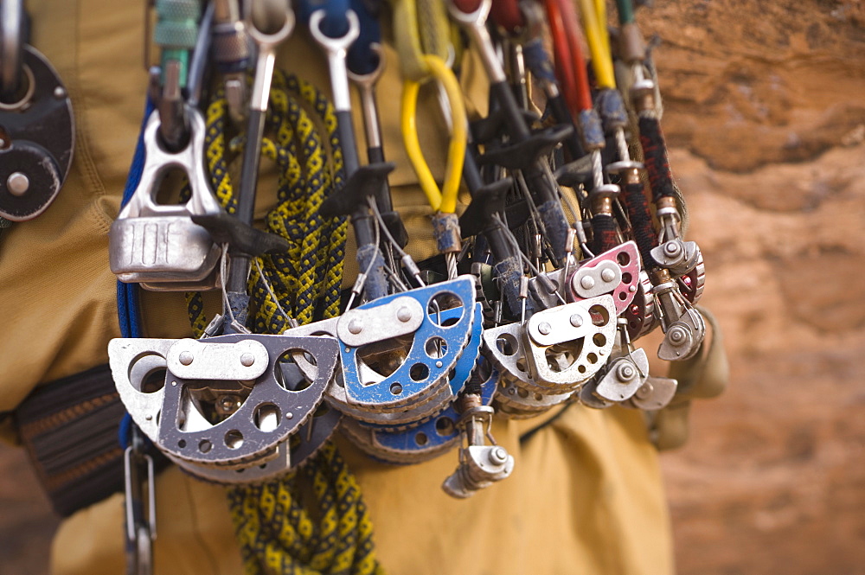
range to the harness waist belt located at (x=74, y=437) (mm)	434
